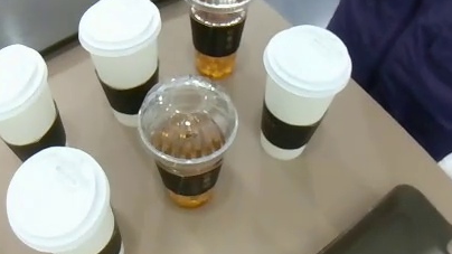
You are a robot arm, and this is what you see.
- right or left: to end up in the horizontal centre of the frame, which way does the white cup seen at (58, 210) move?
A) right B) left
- A
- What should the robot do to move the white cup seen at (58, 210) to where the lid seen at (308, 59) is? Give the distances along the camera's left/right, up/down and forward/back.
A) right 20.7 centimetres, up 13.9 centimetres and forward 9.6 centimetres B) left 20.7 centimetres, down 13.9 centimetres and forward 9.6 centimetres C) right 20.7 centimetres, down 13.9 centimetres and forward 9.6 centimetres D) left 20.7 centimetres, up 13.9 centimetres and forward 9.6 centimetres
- A
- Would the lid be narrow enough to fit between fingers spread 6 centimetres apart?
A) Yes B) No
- B
